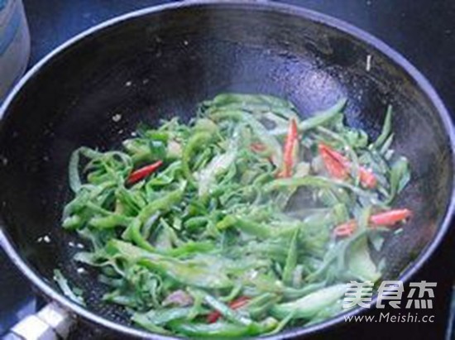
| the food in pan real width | 22 cm |
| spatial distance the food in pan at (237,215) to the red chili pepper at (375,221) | 9 cm |
